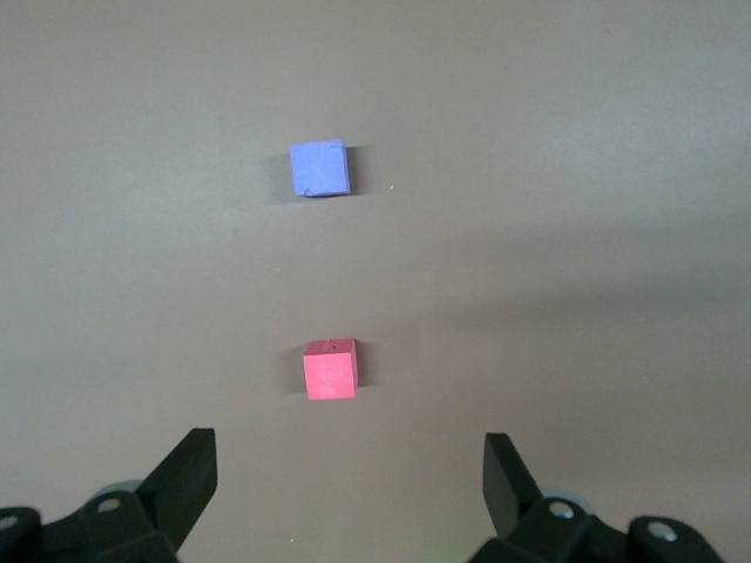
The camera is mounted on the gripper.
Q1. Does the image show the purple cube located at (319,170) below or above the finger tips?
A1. above

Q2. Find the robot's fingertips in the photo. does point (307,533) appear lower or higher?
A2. lower

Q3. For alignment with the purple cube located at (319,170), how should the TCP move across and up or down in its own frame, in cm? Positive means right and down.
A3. -5.9, -16.3

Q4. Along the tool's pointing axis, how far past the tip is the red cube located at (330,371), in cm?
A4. 39.3

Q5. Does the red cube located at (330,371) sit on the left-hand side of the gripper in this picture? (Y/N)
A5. Y

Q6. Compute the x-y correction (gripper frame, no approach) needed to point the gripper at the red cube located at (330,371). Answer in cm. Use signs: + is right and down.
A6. -5.1, 7.7

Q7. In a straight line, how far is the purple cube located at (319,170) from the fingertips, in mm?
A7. 411

